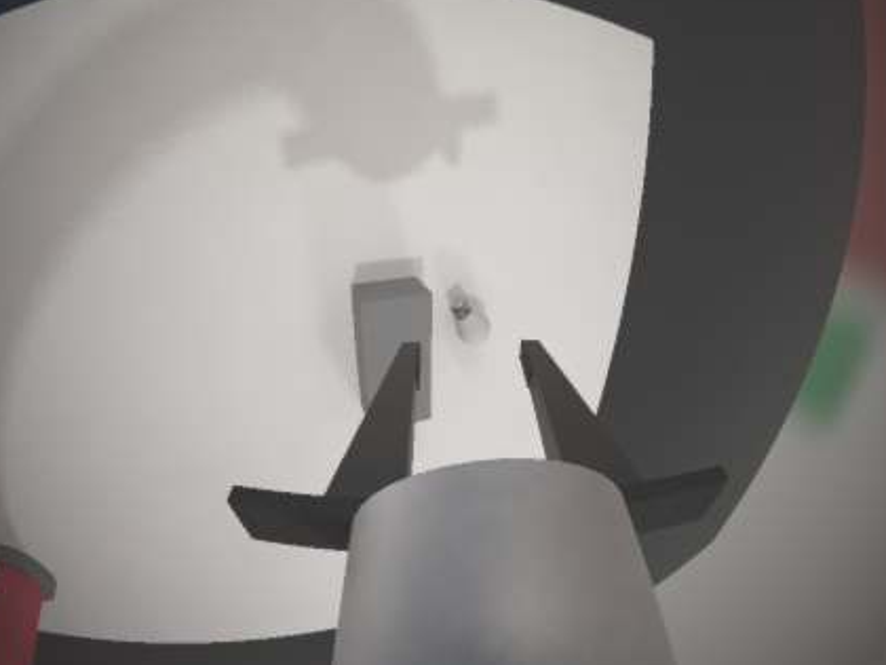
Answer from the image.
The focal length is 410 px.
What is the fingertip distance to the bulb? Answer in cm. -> about 12.7 cm
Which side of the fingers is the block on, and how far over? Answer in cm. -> left: 4.3 cm
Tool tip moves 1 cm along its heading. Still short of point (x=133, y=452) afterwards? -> yes
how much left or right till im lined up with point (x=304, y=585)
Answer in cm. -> left: 16.2 cm
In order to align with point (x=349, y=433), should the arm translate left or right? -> left
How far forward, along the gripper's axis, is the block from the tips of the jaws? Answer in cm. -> about 8.1 cm
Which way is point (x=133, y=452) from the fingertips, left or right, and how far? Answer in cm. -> left: 24.5 cm
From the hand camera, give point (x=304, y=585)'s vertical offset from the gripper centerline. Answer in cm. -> down: 35.6 cm
